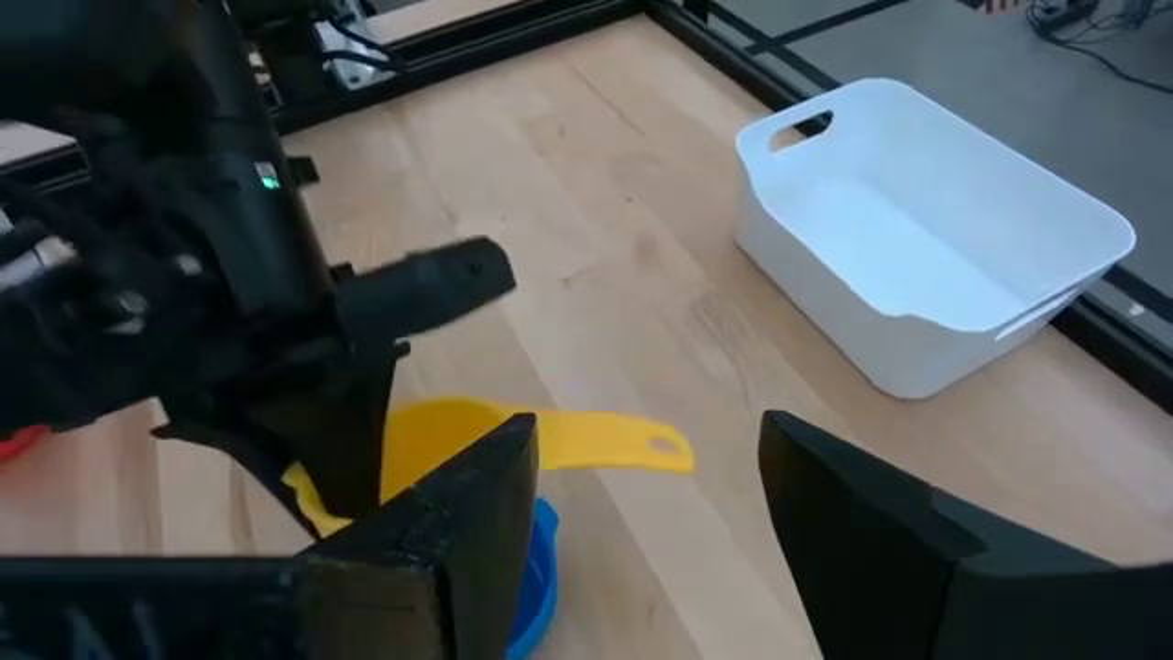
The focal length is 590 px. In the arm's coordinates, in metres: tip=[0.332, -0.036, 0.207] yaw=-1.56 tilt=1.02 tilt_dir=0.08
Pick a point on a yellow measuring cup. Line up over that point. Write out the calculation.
Yellow measuring cup: pixel (433, 428)
Spot straight below the gripper: (661, 651)
Gap right in the image ≈ -0.078 m
Gap up in the image ≈ 0.054 m
Image right, in the arm's axes = (cos(yaw), sin(yaw)) = (cos(-1.56), sin(-1.56)) = (0.011, -1.000)
Image up, in the arm's axes = (-sin(yaw), cos(yaw)) = (1.000, 0.011)
Move = gap right × image right + gap up × image up = -0.078 × (0.011, -1.000) + 0.054 × (1.000, 0.011) = (0.053, 0.079) m
Goal = tip + move = (0.332, -0.036) + (0.053, 0.079) = (0.385, 0.043) m
Length of the move = √(0.053² + 0.079²) = 0.095 m
Lined up before moving (within 0.02 m)? 0.095 ≥ 0.02, so no
